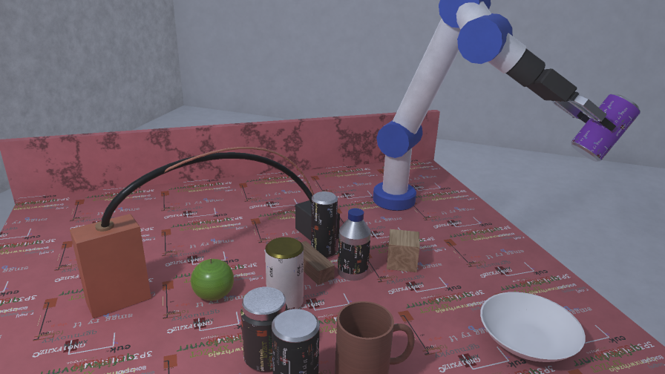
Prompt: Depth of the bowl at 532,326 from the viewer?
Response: Maybe 876 mm.

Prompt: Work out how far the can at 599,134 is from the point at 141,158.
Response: Around 1058 mm.

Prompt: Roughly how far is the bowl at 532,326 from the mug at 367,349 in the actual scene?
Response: Roughly 351 mm.

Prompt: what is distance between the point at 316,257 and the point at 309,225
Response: Roughly 112 mm in a straight line.

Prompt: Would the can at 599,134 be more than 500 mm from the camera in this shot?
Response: yes

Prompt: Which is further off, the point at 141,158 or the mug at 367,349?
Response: My answer is the point at 141,158.

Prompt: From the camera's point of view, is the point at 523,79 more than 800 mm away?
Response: yes

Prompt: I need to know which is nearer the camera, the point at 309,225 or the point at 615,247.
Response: The point at 309,225 is closer.

